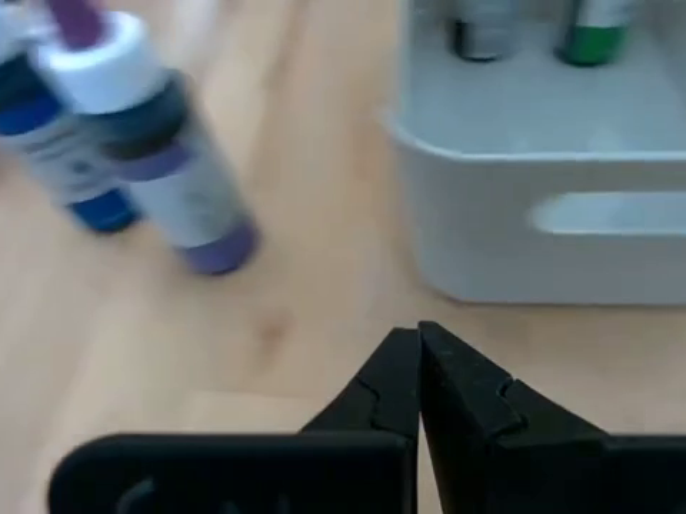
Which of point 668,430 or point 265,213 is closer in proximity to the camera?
point 668,430

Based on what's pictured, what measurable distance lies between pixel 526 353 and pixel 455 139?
0.11 meters

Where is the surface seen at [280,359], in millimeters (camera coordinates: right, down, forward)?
(-22, 37, 171)

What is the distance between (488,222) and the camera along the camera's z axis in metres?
0.12

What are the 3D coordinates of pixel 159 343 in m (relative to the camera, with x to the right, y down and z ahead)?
(-0.070, 0.033, 0.182)

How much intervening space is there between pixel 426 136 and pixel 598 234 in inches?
4.48

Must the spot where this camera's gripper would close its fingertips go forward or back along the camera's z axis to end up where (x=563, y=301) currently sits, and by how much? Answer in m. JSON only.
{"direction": "forward", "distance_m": 0.052}

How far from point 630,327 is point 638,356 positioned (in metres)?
0.01

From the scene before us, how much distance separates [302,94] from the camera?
9.98 inches

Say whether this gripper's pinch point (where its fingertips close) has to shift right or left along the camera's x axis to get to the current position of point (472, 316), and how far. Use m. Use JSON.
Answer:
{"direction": "right", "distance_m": 0.030}

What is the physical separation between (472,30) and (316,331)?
168 mm

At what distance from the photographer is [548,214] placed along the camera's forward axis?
0.18 metres

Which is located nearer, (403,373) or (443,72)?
(403,373)

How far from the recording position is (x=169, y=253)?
206 millimetres

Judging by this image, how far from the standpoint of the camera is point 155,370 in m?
0.18

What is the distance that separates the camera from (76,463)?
0.122 ft

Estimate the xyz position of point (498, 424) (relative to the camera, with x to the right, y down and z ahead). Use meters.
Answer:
(0.021, 0.022, 0.060)

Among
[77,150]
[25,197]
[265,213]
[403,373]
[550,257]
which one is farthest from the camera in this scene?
[25,197]

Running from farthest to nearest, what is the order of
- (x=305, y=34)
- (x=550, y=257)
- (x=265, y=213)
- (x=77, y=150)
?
1. (x=305, y=34)
2. (x=265, y=213)
3. (x=77, y=150)
4. (x=550, y=257)

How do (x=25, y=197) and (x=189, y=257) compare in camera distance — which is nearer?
(x=189, y=257)

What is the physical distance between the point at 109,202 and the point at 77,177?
1.8cm

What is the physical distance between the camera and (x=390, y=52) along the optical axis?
0.26m

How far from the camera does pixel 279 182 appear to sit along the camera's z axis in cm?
22.0

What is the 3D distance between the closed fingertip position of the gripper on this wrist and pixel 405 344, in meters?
0.02

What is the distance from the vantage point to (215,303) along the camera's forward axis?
18.8 cm

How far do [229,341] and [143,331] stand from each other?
36 millimetres

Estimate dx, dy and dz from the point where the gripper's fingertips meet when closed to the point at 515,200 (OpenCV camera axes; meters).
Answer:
(0.026, -0.034, 0.007)
